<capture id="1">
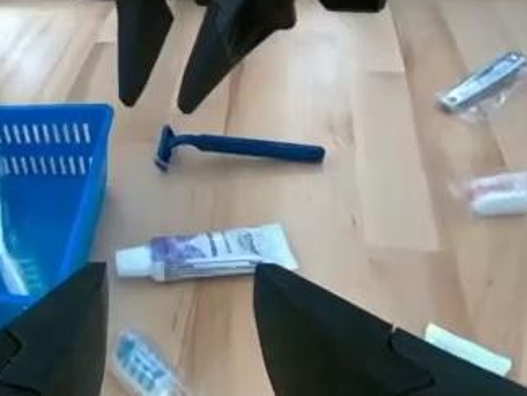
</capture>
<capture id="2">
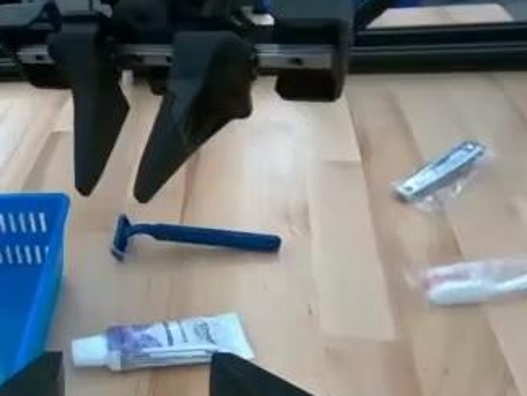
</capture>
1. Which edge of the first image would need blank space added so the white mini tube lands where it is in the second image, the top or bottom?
top
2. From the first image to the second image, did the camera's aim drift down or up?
up
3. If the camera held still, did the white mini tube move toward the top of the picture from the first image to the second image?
no
